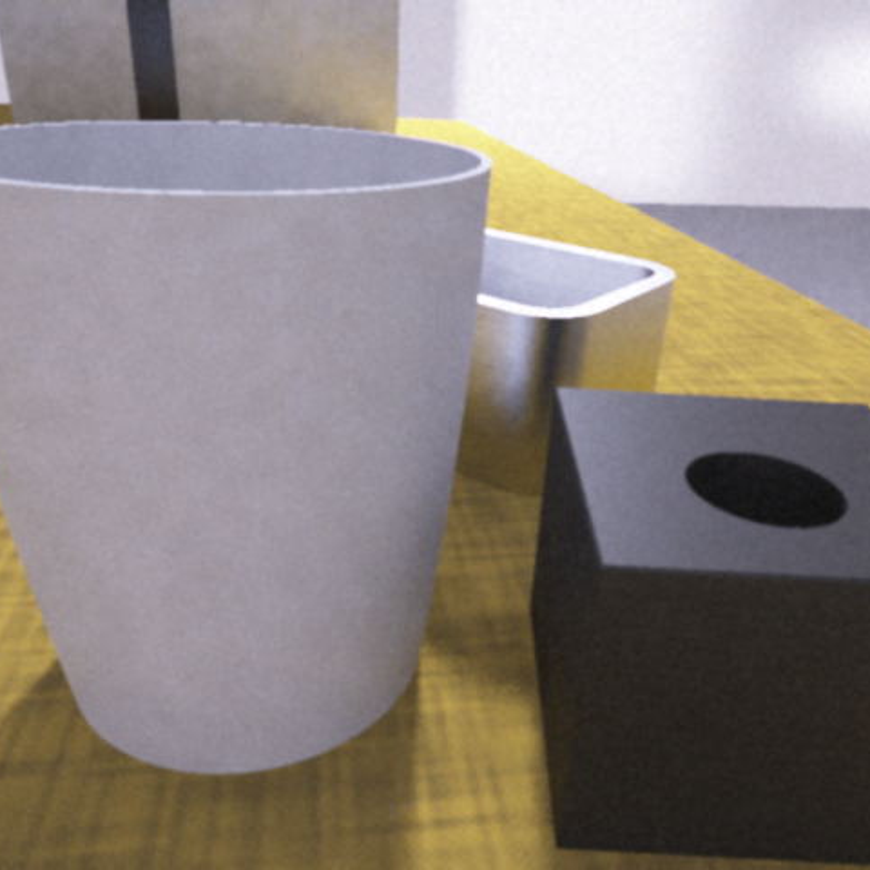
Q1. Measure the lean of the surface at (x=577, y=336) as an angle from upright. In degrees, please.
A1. 0

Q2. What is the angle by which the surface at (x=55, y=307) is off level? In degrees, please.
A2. 88

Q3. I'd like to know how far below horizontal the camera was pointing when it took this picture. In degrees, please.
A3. 26

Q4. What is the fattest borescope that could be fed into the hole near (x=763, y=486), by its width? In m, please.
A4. 0.025

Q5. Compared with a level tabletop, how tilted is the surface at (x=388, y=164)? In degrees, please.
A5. 89

